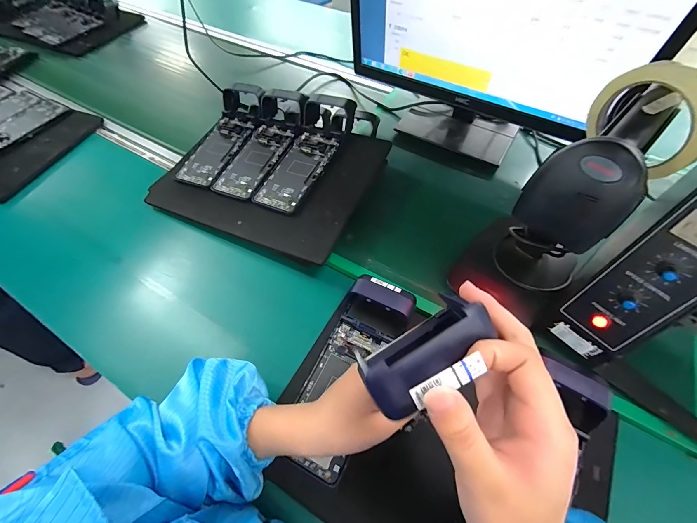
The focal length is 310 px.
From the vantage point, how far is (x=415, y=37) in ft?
1.640

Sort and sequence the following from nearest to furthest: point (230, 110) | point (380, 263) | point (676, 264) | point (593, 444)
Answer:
point (676, 264)
point (593, 444)
point (380, 263)
point (230, 110)

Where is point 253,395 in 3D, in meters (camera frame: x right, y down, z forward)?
(-0.096, 0.135, 0.311)

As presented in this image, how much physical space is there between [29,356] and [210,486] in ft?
3.273

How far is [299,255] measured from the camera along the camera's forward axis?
0.420 m

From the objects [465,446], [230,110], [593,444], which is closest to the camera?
[465,446]

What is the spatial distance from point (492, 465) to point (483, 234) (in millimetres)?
349

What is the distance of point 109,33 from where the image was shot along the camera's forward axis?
87.2cm

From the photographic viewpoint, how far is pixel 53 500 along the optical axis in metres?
0.144

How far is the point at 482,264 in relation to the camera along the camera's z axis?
41.9 centimetres

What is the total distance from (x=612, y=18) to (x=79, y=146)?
872mm

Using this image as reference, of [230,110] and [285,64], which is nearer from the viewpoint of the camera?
[230,110]

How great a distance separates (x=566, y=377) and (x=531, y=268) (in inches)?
5.71

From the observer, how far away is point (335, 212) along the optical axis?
444mm

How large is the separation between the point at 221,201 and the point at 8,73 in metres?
0.742

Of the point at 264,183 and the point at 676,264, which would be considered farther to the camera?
the point at 264,183

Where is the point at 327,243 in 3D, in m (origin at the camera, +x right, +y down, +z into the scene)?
(-0.029, -0.025, 0.419)

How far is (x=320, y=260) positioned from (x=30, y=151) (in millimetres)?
630

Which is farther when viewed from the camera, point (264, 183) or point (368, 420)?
point (264, 183)

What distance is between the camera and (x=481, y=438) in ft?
0.437

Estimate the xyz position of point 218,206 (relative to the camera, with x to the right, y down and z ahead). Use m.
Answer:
(-0.200, -0.086, 0.477)

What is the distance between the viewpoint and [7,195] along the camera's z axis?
537 mm

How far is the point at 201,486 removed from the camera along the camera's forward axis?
0.854 feet
